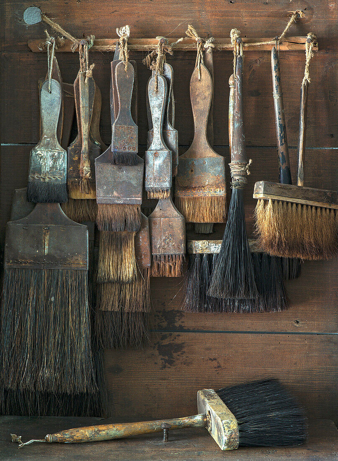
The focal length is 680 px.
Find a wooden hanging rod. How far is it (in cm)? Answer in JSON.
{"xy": [182, 45], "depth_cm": 112.5}
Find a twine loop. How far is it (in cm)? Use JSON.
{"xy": [309, 55], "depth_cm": 110.7}
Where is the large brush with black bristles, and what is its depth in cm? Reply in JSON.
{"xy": [219, 418], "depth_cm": 96.9}
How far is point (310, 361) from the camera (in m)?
1.13
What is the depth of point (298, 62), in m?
1.15
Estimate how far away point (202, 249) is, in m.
1.09
